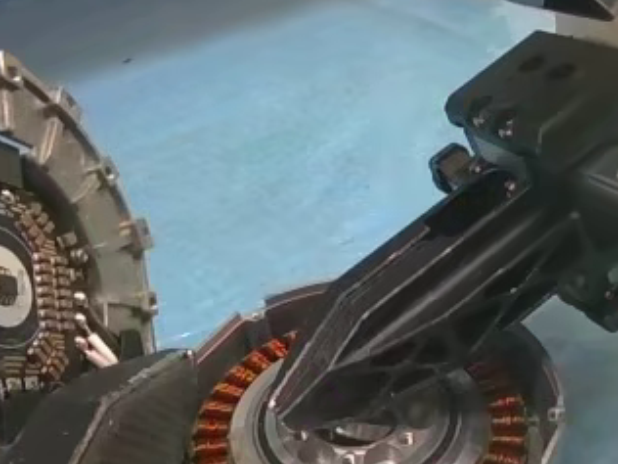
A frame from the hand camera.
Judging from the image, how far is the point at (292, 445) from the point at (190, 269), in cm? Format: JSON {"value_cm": 12.6}
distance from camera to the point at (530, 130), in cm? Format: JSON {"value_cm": 15.7}
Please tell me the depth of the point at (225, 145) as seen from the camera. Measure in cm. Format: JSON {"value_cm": 37.2}
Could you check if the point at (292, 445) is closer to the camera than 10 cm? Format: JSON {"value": false}
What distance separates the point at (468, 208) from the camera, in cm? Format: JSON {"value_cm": 17.4}
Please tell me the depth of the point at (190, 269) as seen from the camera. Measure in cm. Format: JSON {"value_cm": 28.3}
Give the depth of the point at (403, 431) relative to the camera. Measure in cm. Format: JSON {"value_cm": 16.6}
